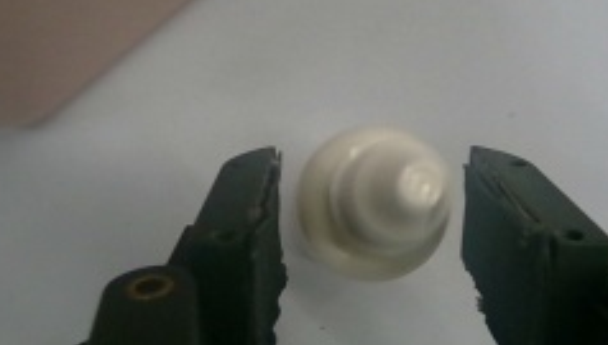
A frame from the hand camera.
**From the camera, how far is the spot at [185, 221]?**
It's roughly 15.6 centimetres from the lens.

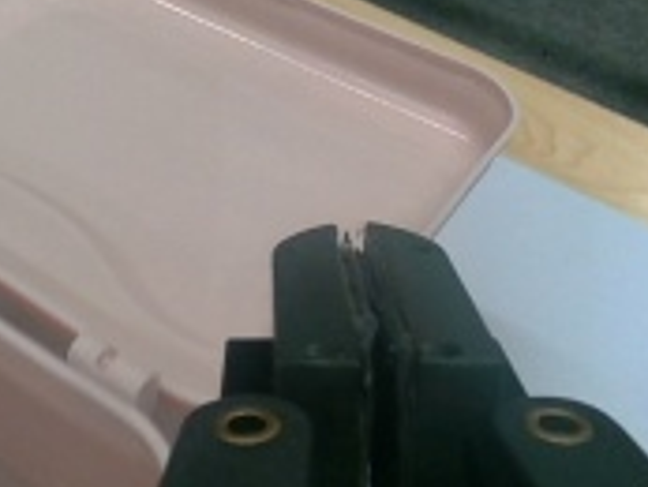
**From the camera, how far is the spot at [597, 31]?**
It's roughly 145.3 centimetres from the lens.

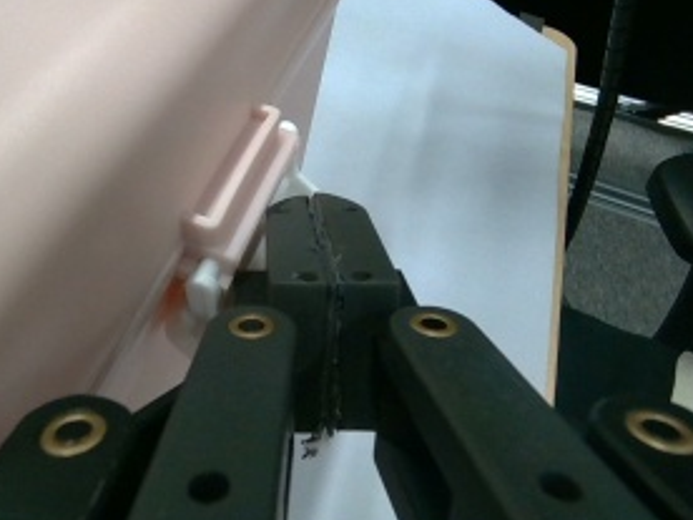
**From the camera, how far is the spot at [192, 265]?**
It's roughly 9.0 centimetres from the lens.

